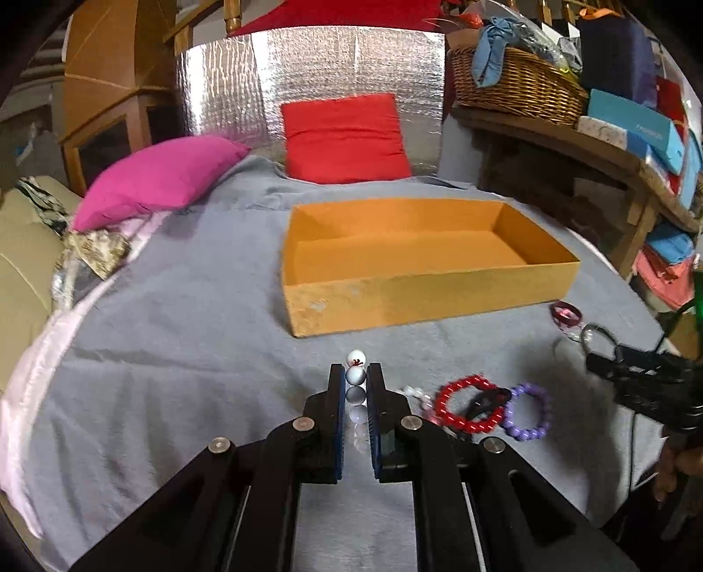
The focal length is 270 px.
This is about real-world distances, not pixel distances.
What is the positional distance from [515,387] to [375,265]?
0.739 feet

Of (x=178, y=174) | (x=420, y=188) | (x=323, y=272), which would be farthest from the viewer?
(x=420, y=188)

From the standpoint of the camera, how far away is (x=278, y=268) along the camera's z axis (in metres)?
0.36

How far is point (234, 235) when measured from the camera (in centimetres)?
44.6

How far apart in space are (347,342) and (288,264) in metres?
0.10

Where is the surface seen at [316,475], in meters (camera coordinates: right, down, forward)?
(-0.009, 0.046, 0.061)

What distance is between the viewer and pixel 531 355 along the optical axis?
22.7 centimetres

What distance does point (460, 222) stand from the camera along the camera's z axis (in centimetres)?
41.4

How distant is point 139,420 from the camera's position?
17.7 cm

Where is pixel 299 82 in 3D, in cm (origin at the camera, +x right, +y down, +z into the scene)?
(-18.1, -77.1, 70.5)

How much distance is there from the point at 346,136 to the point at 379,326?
741 millimetres

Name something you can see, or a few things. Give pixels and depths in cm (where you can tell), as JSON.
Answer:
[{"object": "white bead bracelet", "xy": [356, 375]}, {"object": "pink cushion", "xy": [162, 177], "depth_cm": 36.4}, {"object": "red cushion", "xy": [343, 136], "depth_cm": 75.0}, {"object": "red bead bracelet", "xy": [452, 391]}, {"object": "cloth-covered table", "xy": [176, 335], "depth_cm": 26.2}, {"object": "empty orange box", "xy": [422, 300], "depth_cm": 25.0}]

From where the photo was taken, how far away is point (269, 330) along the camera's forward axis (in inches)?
10.67

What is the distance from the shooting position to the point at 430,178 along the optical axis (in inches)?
27.47

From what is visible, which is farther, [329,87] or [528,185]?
[528,185]

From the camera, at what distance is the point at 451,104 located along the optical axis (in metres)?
0.78

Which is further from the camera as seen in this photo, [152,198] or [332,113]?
[332,113]

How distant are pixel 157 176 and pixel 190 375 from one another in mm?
390
